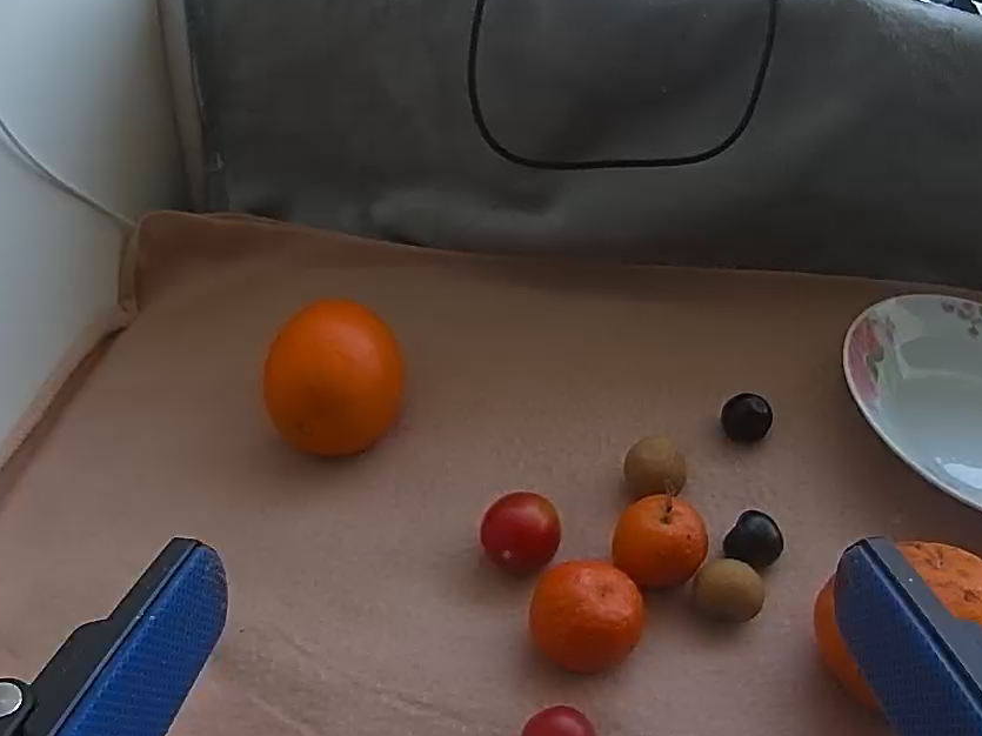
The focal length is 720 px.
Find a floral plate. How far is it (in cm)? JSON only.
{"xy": [967, 393], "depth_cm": 35.7}
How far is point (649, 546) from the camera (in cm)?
25.8
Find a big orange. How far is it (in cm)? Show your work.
Position in the image: (333, 366)
Opposite edges: (333, 300), (333, 455)
Apparent size = 455 - 300 = 155 px
Real size ~ 6.9 cm
Distance = focal length * real size / apparent size = 720 * 6.9 / 155 = 32.1 cm
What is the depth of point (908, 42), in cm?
33.5
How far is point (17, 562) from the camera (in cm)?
24.4
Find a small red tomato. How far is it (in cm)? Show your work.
Position in the image: (522, 526)
Opposite edges: (480, 532), (560, 532)
Apparent size = 560 - 480 = 80 px
Real size ~ 3.1 cm
Distance = focal length * real size / apparent size = 720 * 3.1 / 80 = 27.9 cm
